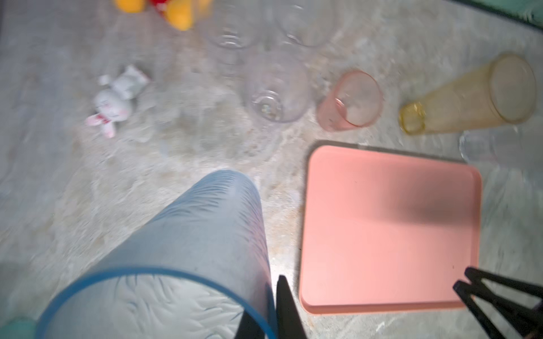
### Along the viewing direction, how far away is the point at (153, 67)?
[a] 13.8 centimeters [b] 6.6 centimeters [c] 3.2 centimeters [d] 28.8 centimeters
d

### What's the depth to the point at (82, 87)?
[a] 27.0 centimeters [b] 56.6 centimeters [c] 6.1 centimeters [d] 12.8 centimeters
a

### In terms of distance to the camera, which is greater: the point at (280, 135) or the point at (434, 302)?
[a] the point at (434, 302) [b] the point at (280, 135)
a

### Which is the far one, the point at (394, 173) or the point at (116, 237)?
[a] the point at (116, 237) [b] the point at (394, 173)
b

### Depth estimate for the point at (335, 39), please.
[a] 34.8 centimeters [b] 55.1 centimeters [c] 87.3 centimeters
a

